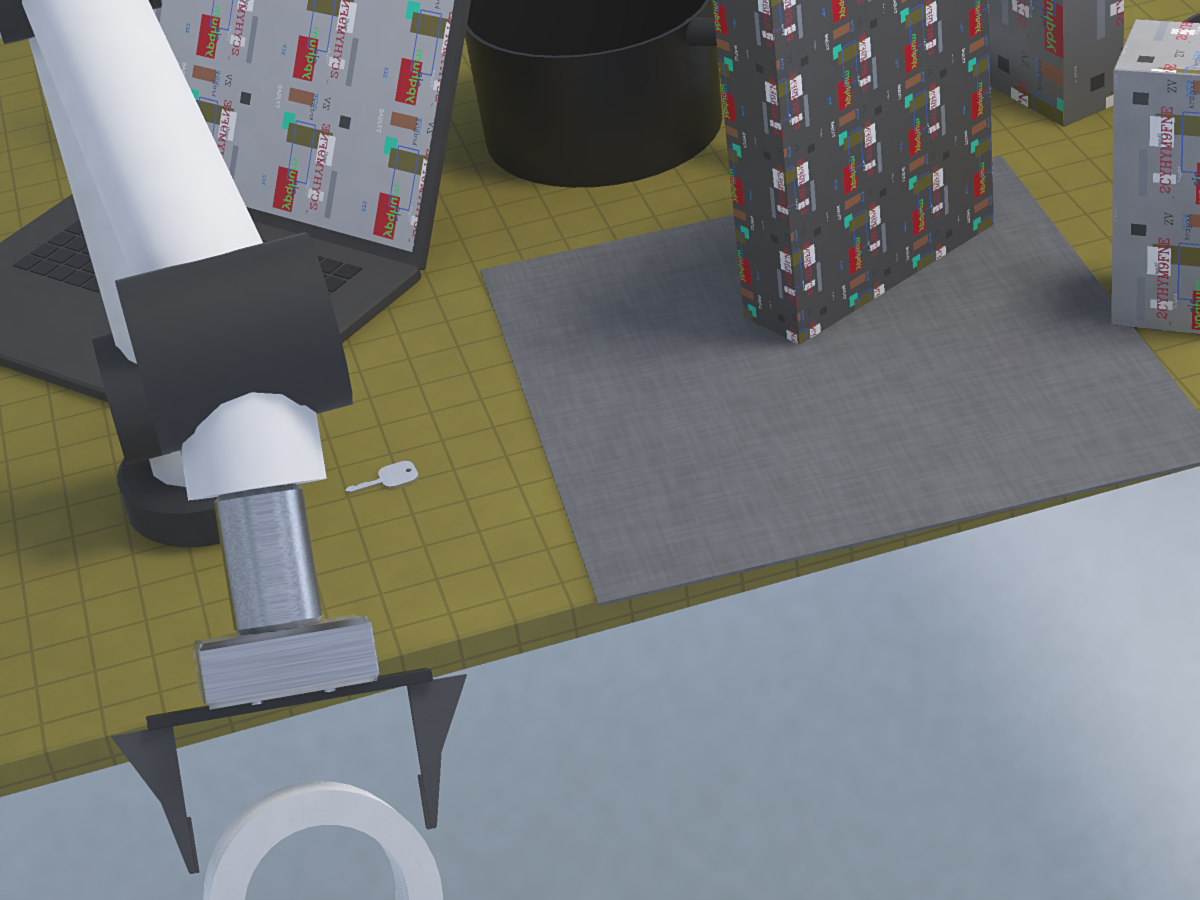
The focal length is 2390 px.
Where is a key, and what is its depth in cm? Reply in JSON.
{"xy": [390, 478], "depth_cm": 158.2}
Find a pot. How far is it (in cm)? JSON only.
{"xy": [594, 94], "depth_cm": 181.8}
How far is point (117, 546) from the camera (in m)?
1.563
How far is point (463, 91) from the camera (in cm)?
202.6
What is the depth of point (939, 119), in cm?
165.9
